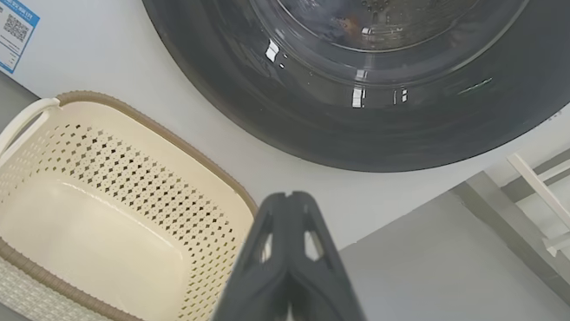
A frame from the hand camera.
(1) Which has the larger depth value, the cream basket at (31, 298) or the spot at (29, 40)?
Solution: I think the spot at (29, 40).
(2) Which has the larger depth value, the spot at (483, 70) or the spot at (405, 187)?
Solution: I think the spot at (405, 187).
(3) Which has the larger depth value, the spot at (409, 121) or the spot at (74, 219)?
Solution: I think the spot at (74, 219).
